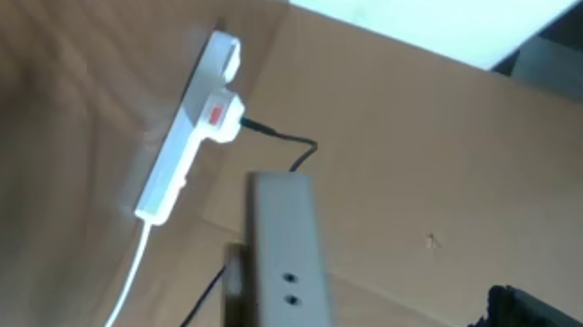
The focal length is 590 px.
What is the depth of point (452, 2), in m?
0.817
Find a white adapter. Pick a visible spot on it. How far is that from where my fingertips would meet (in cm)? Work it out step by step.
Where the fingertips would meet: at (201, 318), depth ≈ 9.5 cm
White adapter: at (212, 109), depth ≈ 57.7 cm
Ahead = object depth − fingertip depth = 57.7 − 9.5 = 48.2 cm
Right of the fingertips ≈ 0.5 cm
Down from the fingertips ≈ -3.5 cm
Total distance = √(ahead² + right² + down²) = √(48.2² + 0.5² + (-3.5)²) = 48.3 cm
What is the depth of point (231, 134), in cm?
60.6
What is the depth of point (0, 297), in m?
0.368
